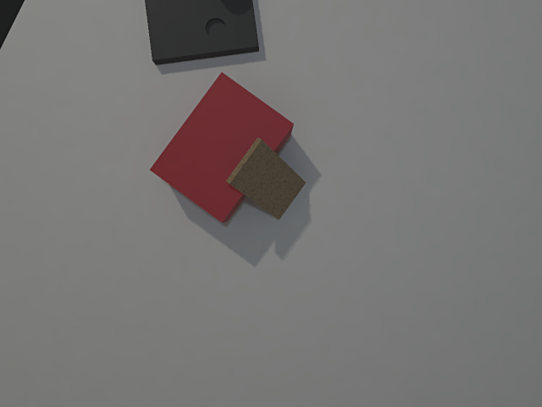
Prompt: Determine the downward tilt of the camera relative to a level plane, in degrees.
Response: ~88°

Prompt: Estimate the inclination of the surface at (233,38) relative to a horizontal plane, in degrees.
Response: ~0°

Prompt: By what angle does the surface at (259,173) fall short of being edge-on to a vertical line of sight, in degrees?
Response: ~45°

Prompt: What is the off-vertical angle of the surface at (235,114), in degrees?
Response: ~90°

